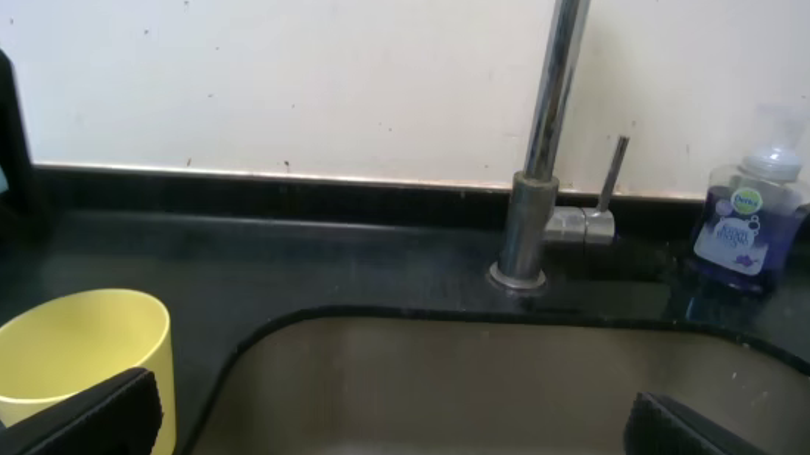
Horizontal move in the image needed to bring the yellow cup at (71, 358) to the soap bottle at (756, 209): right.
Looking at the image, the yellow cup at (71, 358) is positioned relative to the soap bottle at (756, 209) in this vertical direction: down.
the depth move for the yellow cup at (71, 358) to reach the faucet at (550, 143), relative to the camera, is farther
Vertical direction in the photo, the faucet at (550, 143) to the yellow cup at (71, 358): down.
